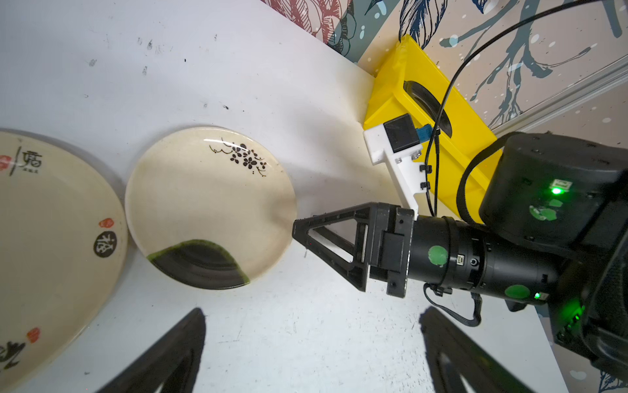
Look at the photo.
(1) What is the forward (approach-axis) distance from the jaw tips to the lettered plate near <51, 238>? Use m. Tell me briefly.
Solution: 0.064 m.
(2) how far left-right is the lettered plate near <51, 238> relative to the hand
Use m. Tell me briefly.
Solution: 0.180 m left, more or less.
